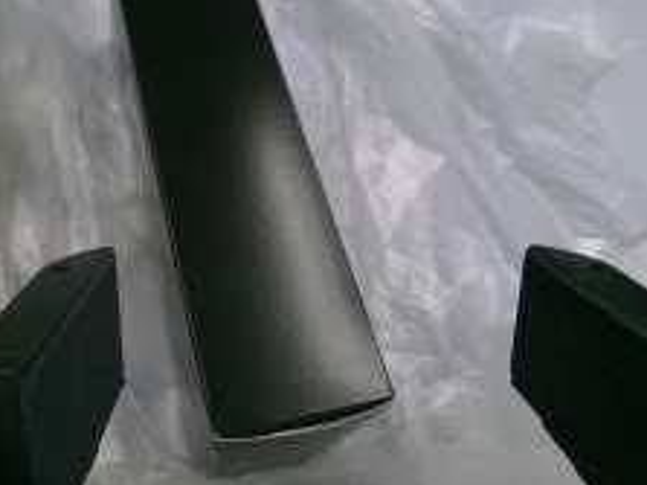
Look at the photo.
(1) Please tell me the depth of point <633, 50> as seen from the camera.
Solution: 37.8 centimeters
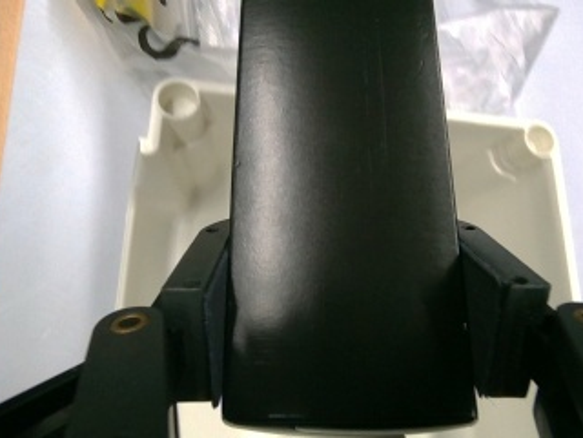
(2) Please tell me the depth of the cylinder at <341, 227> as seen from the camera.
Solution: 8.5 centimeters
